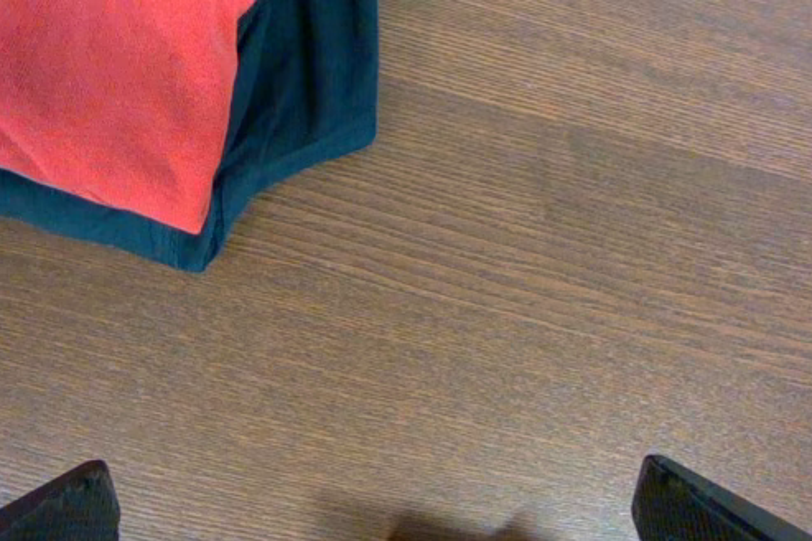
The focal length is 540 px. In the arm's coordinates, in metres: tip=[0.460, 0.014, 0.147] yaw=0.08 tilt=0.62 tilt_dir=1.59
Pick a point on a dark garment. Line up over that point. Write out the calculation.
Dark garment: pixel (307, 75)
Where the gripper would land: (361, 423)
Error right in the image ~ -0.029 m
Error up in the image ~ 0.162 m
Image right, in the arm's axes = (cos(yaw), sin(yaw)) = (cos(0.08), sin(0.08)) = (0.997, 0.080)
Image up, in the arm's axes = (-sin(yaw), cos(yaw)) = (-0.080, 0.997)
Move = error right * image right + error up * image up = -0.029 * (0.997, 0.080) + 0.162 * (-0.080, 0.997) = (-0.042, 0.159) m
Goal = tip + move = (0.460, 0.014) + (-0.042, 0.159) = (0.418, 0.173) m
Length of the move = sqrt((-0.042)**2 + 0.159**2) = 0.164 m
Already lined up (within 0.02 m)? 0.164 >= 0.02, so no
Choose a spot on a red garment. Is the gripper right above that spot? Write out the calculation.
Red garment: pixel (73, 88)
Where the gripper would land: (361, 423)
Error right in the image ~ -0.091 m
Error up in the image ~ 0.105 m
Image right, in the arm's axes = (cos(yaw), sin(yaw)) = (cos(0.08), sin(0.08)) = (0.997, 0.080)
Image up, in the arm's axes = (-sin(yaw), cos(yaw)) = (-0.080, 0.997)
Move = error right * image right + error up * image up = -0.091 * (0.997, 0.080) + 0.105 * (-0.080, 0.997) = (-0.099, 0.097) m
Goal = tip + move = (0.460, 0.014) + (-0.099, 0.097) = (0.361, 0.111) m
Length of the move = sqrt((-0.099)**2 + 0.097**2) = 0.139 m
Lined up (within 0.02 m)? 0.139 >= 0.02, so no
